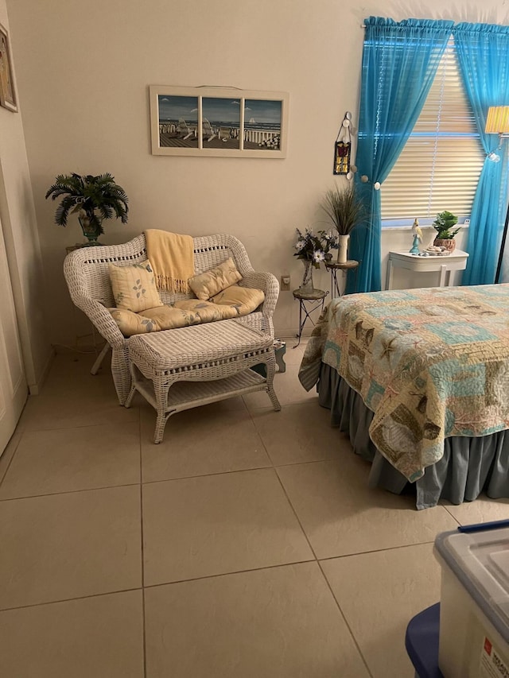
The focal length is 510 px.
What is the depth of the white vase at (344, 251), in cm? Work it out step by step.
Edges: (344, 235), (342, 264)
True size ≈ 22.7 cm
Size in pixels = √((344 - 342)² + (264 - 235)²) = 29 px
Distance from the camera = focal length × true size / size in pixels = 510 × 22.7 / 29 = 399.2 cm
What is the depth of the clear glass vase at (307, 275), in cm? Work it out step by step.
Edges: (307, 260), (306, 293)
True size ≈ 26.4 cm
Size in pixels = √((307 - 306)² + (293 - 260)²) = 33 px
Distance from the camera = focal length × true size / size in pixels = 510 × 26.4 / 33 = 408.0 cm
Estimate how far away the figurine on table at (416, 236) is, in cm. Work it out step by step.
Edges: (417, 219), (413, 255)
True size ≈ 30.2 cm
Size in pixels = √((417 - 413)² + (255 - 219)²) = 36 px
Distance from the camera = focal length × true size / size in pixels = 510 × 30.2 / 36 = 427.8 cm
